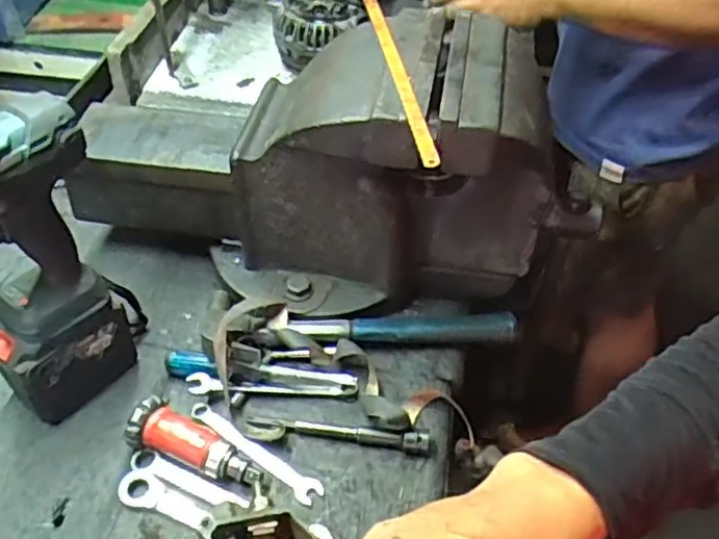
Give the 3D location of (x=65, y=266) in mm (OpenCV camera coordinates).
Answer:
(-270, -2, 623)

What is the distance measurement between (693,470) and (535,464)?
83 millimetres

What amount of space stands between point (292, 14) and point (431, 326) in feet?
1.80

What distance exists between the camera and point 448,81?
1.976ft

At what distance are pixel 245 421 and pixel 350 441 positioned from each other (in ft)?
0.35

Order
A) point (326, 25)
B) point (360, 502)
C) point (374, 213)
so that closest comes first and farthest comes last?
1. point (360, 502)
2. point (374, 213)
3. point (326, 25)

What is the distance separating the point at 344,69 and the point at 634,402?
423 mm

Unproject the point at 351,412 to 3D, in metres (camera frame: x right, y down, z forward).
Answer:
(-0.009, 0.144, 0.688)

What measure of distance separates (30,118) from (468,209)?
0.41 metres

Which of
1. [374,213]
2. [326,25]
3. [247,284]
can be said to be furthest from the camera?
[326,25]

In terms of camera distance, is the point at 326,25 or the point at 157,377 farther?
the point at 326,25

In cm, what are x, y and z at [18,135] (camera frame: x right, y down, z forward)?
(-25.8, -10.1, 51.6)

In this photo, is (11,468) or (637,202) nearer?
(11,468)

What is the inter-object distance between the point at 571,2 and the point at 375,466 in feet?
1.93

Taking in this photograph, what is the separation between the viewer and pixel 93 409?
26.85 inches

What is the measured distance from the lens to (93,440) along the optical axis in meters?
0.66

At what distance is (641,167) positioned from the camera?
995 mm

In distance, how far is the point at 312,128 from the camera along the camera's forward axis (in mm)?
610

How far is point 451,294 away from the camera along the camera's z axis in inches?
30.97

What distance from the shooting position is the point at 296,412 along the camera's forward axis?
689mm

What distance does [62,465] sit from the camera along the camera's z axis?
25.09 inches

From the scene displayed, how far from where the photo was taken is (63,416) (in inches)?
26.35

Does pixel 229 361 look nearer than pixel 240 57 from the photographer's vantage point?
Yes
